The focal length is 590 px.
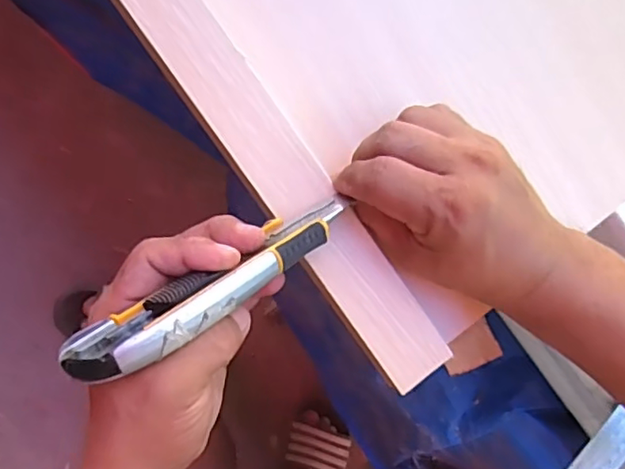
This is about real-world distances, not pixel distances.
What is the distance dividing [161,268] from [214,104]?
95mm

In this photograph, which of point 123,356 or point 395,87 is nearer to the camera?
point 123,356

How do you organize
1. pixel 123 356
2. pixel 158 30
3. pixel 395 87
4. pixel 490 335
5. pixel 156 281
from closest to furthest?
pixel 123 356 < pixel 156 281 < pixel 158 30 < pixel 395 87 < pixel 490 335

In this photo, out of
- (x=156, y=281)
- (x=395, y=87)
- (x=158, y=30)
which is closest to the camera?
(x=156, y=281)

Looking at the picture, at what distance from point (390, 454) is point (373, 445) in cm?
2.0

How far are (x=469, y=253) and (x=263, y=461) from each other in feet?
2.750

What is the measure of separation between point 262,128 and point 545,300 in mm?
175

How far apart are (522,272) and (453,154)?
72 millimetres

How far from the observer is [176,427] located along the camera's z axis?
10.54 inches

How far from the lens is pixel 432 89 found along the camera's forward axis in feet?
1.164

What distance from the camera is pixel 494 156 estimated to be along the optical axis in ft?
0.964

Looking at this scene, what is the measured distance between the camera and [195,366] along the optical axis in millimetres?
268

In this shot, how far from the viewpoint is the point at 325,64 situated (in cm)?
34.5

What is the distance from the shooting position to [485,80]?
1.183 ft

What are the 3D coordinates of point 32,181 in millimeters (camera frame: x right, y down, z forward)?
(-465, -89, 979)

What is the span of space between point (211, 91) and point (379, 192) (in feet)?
0.350

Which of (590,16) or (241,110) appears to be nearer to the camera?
(241,110)

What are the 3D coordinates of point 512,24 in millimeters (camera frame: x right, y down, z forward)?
(123, -128, 360)

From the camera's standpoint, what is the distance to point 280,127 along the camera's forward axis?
321 mm

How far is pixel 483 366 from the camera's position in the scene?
45.8 centimetres

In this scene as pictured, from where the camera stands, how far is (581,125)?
370 millimetres

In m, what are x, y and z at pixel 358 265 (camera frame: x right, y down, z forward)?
(0.026, 0.017, 0.329)

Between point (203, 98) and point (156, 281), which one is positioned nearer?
point (156, 281)
